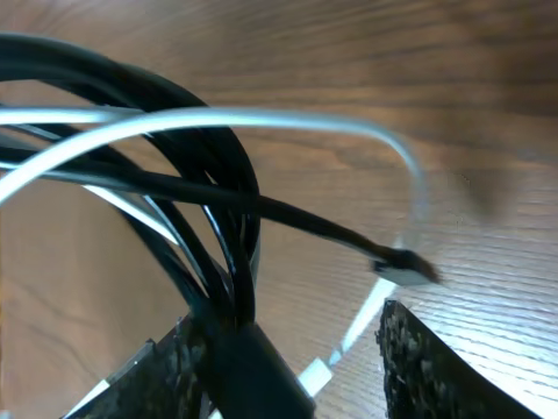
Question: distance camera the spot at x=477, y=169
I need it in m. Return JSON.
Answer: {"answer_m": 0.175}

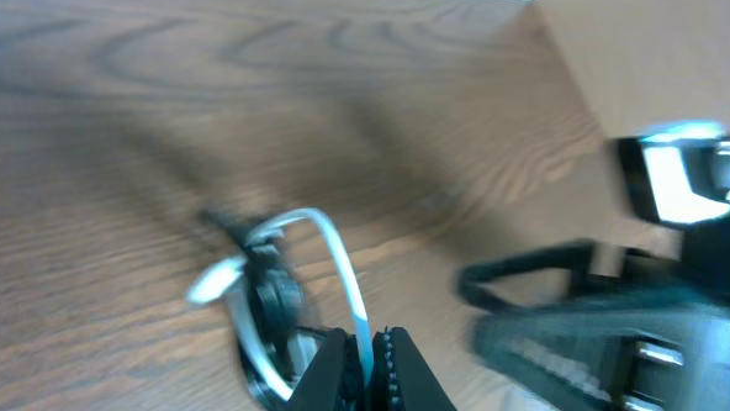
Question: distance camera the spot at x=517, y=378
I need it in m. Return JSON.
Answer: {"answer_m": 0.150}

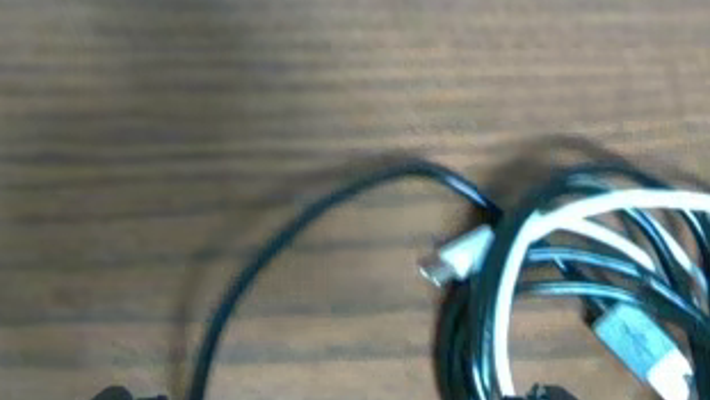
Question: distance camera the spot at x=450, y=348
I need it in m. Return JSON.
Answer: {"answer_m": 0.204}

